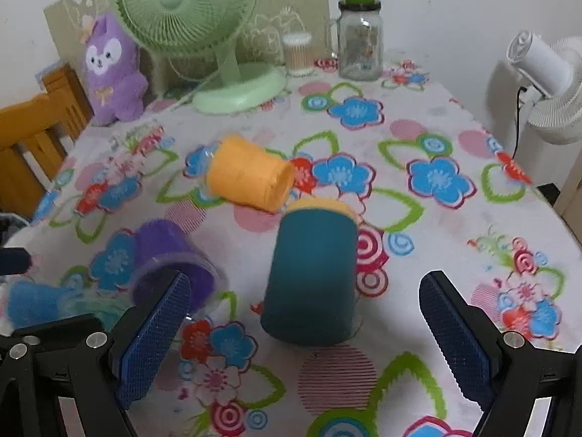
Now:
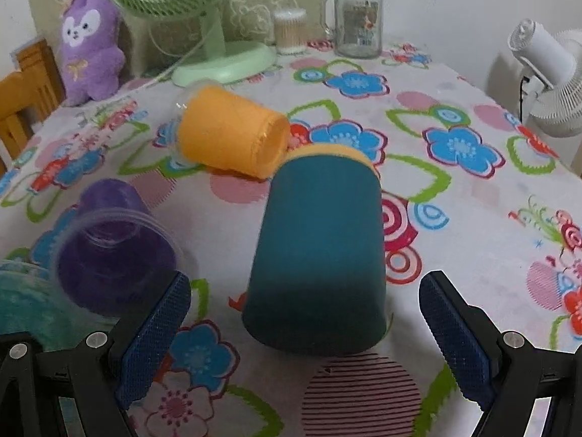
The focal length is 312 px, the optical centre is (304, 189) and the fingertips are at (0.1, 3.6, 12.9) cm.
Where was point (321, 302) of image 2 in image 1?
[307, 314]
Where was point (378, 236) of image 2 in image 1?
[349, 269]
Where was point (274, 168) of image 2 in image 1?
[283, 202]
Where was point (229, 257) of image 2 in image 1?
[251, 275]
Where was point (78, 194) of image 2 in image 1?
[125, 219]
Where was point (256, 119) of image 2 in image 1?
[267, 169]
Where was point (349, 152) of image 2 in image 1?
[334, 205]
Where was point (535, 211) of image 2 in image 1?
[492, 239]
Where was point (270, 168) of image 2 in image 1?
[280, 203]
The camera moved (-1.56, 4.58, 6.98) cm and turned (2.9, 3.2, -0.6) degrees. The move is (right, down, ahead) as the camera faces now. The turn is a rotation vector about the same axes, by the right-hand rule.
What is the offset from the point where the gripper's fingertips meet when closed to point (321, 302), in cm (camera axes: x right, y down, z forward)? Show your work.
Match in image 1: (307, 314)
Lens distortion: small
Without the rotation = (307, 314) rotated by (-2.9, -3.2, 0.6) degrees = (288, 333)
Parallax in x = 288 − 321 = -33 px
Pixels from centre = 288 − 304 = -16 px
Depth = (focal length × move right − pixels from centre × move ahead) ÷ parallax = (312 × (-1.56) − (-16) × 6.98) ÷ (-33) = (-486.72 − (-111.68)) ÷ (-33) = -375.04 ÷ (-33) = 11.4 cm
Right of the camera ≈ 0.7 cm
Down from the camera ≈ 4.3 cm
From the fingertips = (right, down, depth) − fingertips = (0.7, 4.3, 11.4) − (0.1, 3.6, 12.9) = (0.6, 0.7, -1.5) cm
Between the fingers? yes
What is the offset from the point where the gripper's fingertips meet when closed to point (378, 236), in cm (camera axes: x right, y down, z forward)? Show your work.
Match in image 1: (349, 269)
Lens distortion: small
Without the rotation = (349, 269) rotated by (-2.9, -3.2, 0.6) degrees = (331, 286)
Parallax in y = 286 − 236 = 50 px
Pixels from centre = 286 − 189 = 97 px
Depth = (focal length × move down − pixels from centre × move ahead) ÷ parallax = (312 × 4.58 − 97 × 6.98) ÷ 50 = (1428.96 − 677.06) ÷ 50 = 751.9 ÷ 50 = 15.0 cm
Right of the camera = (x − centre x) × depth ÷ focal length = (378 − 304) × 15.0 ÷ 312 = 3.6 cm
Down from the camera = (y − centre y) × depth ÷ focal length = (236 − 189) × 15.0 ÷ 312 = 2.3 cm
From the fingertips = (right, down, depth) − fingertips = (3.6, 2.3, 15.0) − (0.1, 3.6, 12.9) = (3.5, -1.3, 2.1) cm
Between the fingers? no
